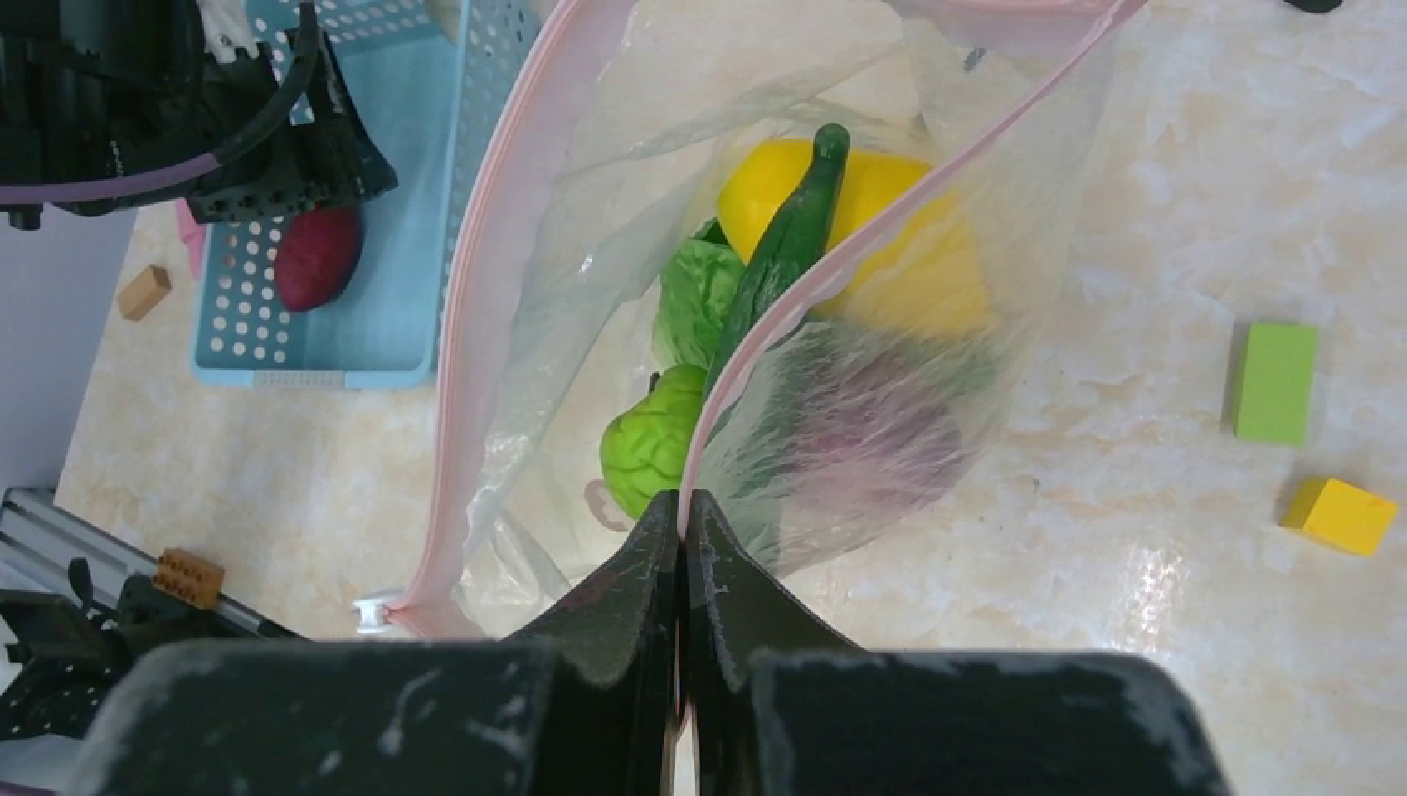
Operator: I'm trying to figure out the layout here. Is the green block at column 1281, row 344 on the left or the right of the light blue basket at column 432, row 87 in the photo?
1) left
2) right
Robot: 2
Operator: Tell me whether the yellow block at column 1336, row 513 needs to go down or up in the image to reach the light blue basket at column 432, row 87.
1) up
2) down
Robot: 1
Operator: what's the camera-frame offset from the green block at column 1281, row 344 to the yellow block at column 1336, row 513 (left/right, up/down, forward/back)?
1) 0.3 in to the right; 2.9 in up; 0.8 in back
2) 0.3 in to the right; 2.9 in down; 0.8 in back
Robot: 2
Operator: The yellow block at column 1336, row 513 is where the light blue basket at column 432, row 87 needs to go. Does it have to move closer to the camera or farther from the camera?
1) farther
2) closer
Robot: 2
